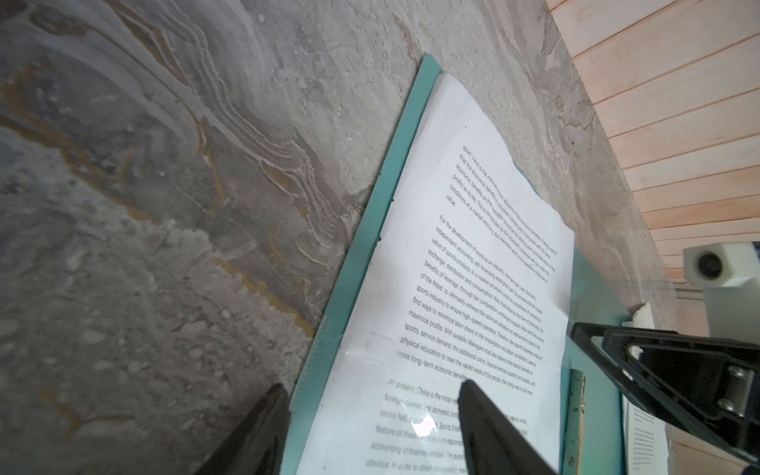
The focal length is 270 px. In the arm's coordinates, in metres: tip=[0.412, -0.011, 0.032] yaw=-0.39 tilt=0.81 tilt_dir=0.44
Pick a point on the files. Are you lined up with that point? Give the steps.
Files: at (473, 267)
Spot straight below the gripper: (340, 379)
Gap right in the picture ≈ 0.091 m
Gap up in the picture ≈ 0.044 m
Picture right, in the arm's axes = (cos(yaw), sin(yaw)) = (cos(-0.39), sin(-0.39)) = (0.925, -0.380)
Picture up, in the arm's axes = (-sin(yaw), cos(yaw)) = (0.380, 0.925)
Move = gap right × picture right + gap up × picture up = 0.091 × (0.925, -0.380) + 0.044 × (0.380, 0.925) = (0.101, 0.006) m
New position = tip + move = (0.412, -0.011) + (0.101, 0.006) = (0.513, -0.005) m
Distance to move = √(0.101² + 0.006²) = 0.101 m
Lined up (within 0.02 m)? 0.101 ≥ 0.02, so no
